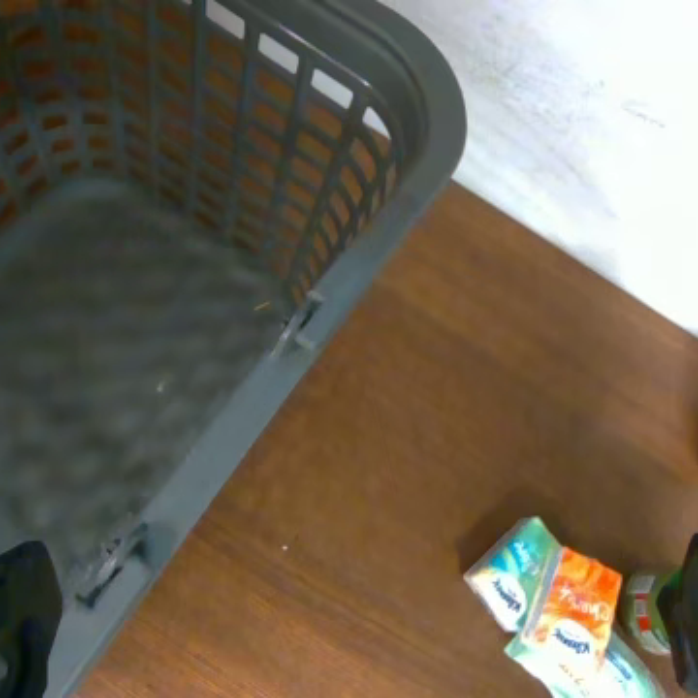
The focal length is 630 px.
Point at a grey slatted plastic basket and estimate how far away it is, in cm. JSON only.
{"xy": [94, 192], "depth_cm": 50.2}
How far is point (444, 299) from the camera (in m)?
0.588
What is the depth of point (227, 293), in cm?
50.2
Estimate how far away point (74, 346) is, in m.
0.460
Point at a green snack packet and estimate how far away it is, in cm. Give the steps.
Position in the image: (503, 578)
Endpoints: (486, 606), (555, 540)
Size in the image = √((555 - 486)² + (606 - 540)²) = 95 px
Real size ≈ 7.3 cm
Distance from the camera = focal length × real size / size in the image = 630 × 7.3 / 95 = 48.4 cm
